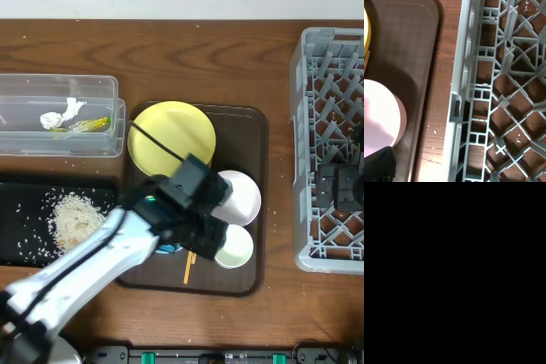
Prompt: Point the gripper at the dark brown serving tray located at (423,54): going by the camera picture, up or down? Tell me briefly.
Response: Move the hand up.

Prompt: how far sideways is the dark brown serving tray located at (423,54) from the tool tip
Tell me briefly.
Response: Close to 9.5 centimetres to the left.

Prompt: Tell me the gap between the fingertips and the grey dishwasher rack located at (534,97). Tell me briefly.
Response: The gap is 20.3 centimetres.

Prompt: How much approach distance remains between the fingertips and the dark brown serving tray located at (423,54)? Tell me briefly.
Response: Approx. 22.8 centimetres.

